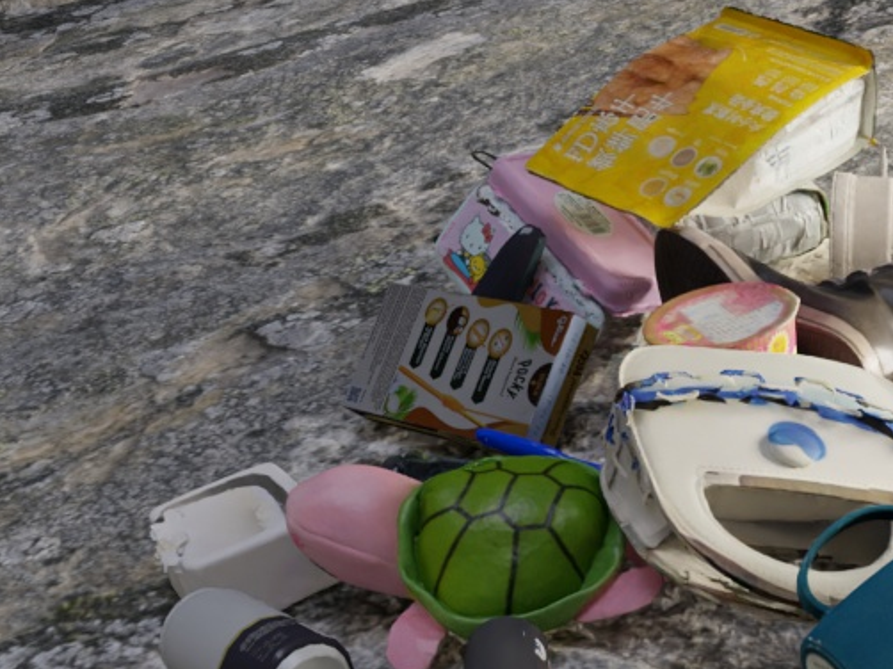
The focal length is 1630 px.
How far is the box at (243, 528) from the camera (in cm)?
103.7
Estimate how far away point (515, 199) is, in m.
1.218
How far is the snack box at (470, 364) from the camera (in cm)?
116.6
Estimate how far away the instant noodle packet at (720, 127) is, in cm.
121.2
